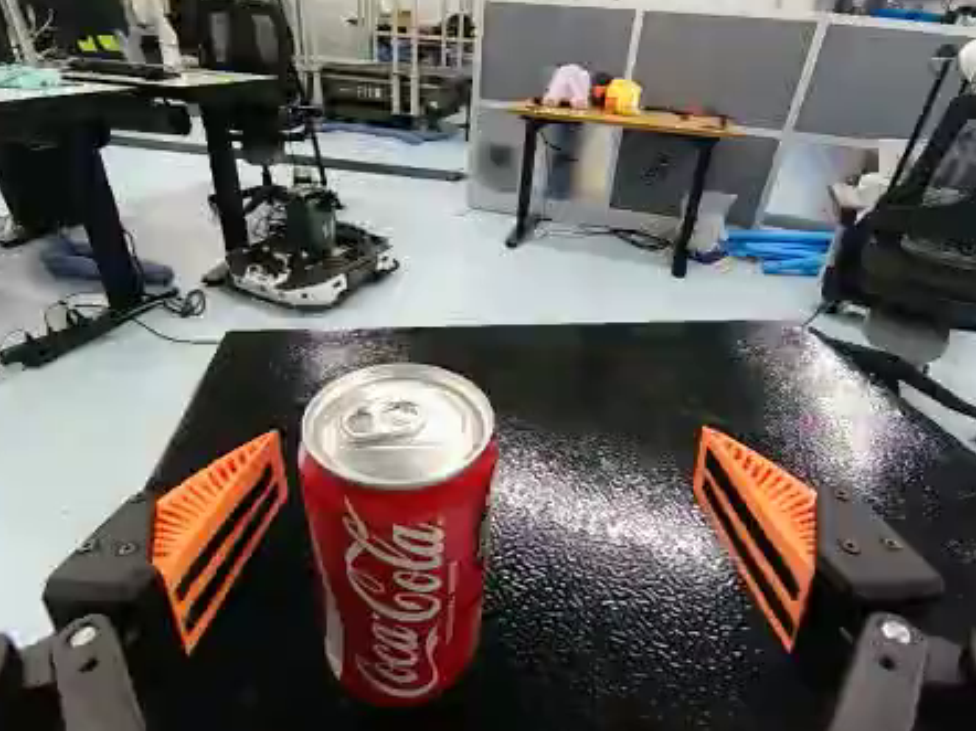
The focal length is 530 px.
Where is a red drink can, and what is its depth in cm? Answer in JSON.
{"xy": [400, 539], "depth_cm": 14.7}
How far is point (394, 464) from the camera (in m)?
0.15
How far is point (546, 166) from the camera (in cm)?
309.2
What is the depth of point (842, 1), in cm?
259.9
